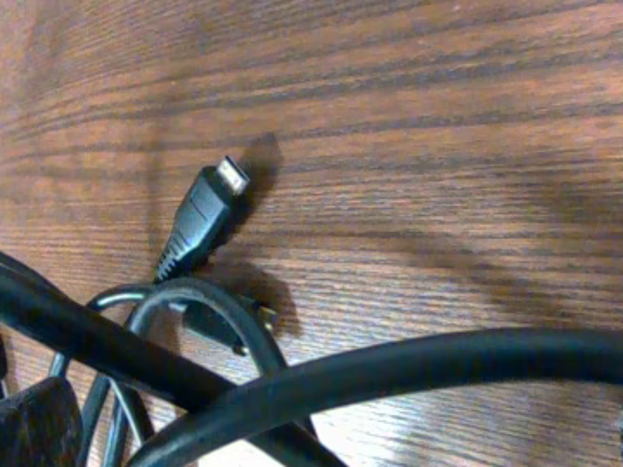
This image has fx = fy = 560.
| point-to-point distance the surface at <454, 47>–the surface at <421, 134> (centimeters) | 2 |
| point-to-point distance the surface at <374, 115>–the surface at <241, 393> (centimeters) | 8 |
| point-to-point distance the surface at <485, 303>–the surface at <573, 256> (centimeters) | 2 |
